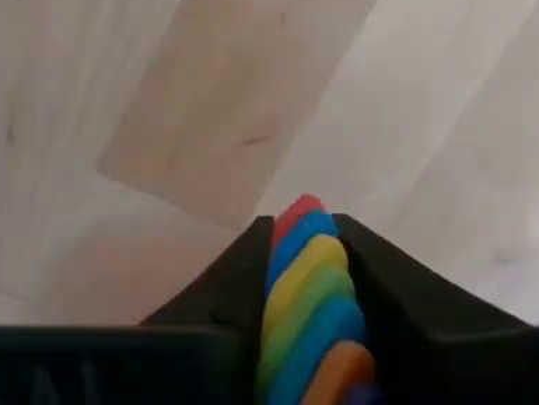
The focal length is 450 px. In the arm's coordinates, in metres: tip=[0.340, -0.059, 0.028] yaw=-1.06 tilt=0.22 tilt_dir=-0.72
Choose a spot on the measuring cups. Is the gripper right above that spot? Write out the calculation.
Measuring cups: pixel (312, 300)
Going straight down, the gripper lands at: (266, 185)
Gap right in the image ≈ -0.008 m (as if seen from straight overhead; perspective puts the point's pixel right of the landing spot)
Gap up in the image ≈ 0.004 m
Image right, in the arm's axes = (cos(yaw), sin(yaw)) = (cos(-1.06), sin(-1.06)) = (0.489, -0.872)
Image up, in the arm's axes = (-sin(yaw), cos(yaw)) = (0.872, 0.489)
Move = gap right × image right + gap up × image up = -0.008 × (0.489, -0.872) + 0.004 × (0.872, 0.489) = (0.000, 0.009) m
Target = tip + move = (0.340, -0.059) + (0.000, 0.009) = (0.340, -0.050) m
Length of the move = √(0.000² + 0.009²) = 0.009 m
Lined up (within 0.02 m)? 0.009 < 0.02, so yes
